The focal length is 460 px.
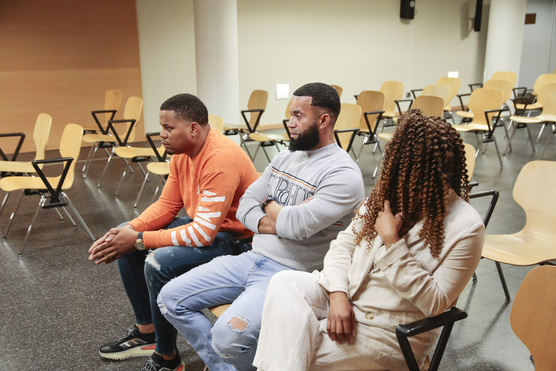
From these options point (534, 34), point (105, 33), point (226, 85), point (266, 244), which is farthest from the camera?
point (534, 34)

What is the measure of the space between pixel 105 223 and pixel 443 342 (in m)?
3.23

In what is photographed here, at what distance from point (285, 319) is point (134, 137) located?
22.1 feet

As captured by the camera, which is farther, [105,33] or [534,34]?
[534,34]

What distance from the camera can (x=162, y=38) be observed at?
7.61 m

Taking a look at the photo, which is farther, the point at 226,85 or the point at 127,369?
the point at 226,85

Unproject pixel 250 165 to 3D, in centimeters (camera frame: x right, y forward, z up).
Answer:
(-12, 212, 9)

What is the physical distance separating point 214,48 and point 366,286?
508cm

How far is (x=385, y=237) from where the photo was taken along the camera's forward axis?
4.33 ft

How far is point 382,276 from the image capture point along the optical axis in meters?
1.37

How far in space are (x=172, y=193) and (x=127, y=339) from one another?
0.70 meters

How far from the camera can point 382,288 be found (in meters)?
1.36

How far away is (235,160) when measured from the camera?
1995 mm

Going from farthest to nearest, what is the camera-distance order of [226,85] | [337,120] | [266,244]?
[226,85], [337,120], [266,244]

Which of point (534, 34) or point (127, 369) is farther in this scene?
point (534, 34)

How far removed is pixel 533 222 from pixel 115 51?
6762mm

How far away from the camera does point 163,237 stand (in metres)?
1.91

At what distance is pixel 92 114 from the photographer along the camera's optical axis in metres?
5.42

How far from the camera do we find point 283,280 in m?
1.41

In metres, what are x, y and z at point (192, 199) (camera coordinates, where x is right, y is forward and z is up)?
(-0.39, 2.10, -0.06)

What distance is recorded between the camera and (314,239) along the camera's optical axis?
1760 mm

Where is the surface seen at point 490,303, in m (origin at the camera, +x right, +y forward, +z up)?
(1.15, 2.51, -0.64)

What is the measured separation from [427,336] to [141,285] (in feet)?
4.11
